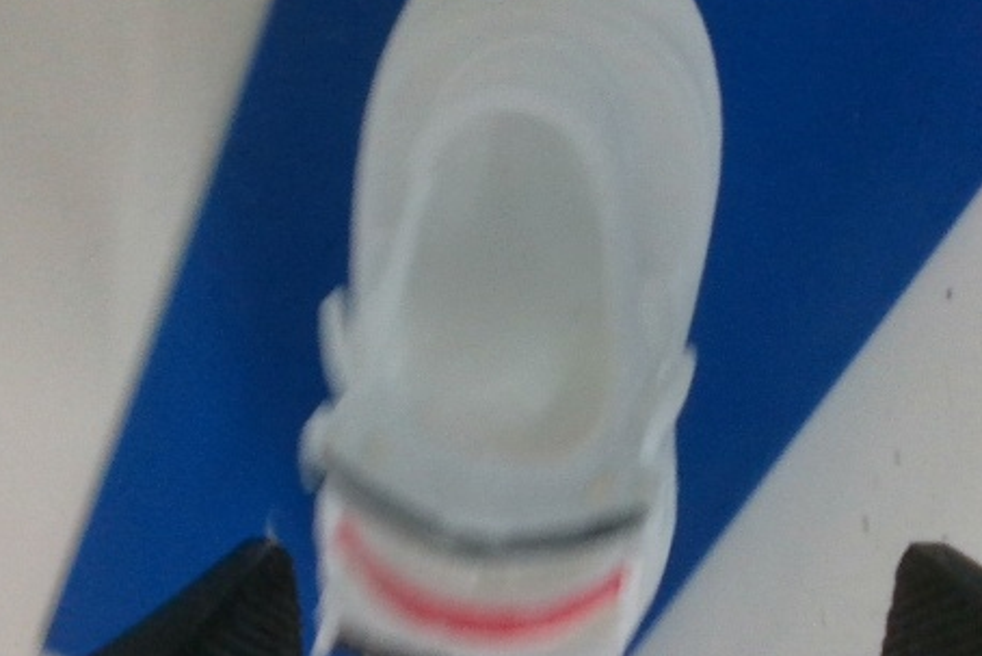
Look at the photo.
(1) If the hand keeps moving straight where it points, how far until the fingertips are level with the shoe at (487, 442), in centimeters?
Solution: About 4.6 cm.
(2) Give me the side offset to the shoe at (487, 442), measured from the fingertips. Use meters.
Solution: Just about 0.015 m to the left.
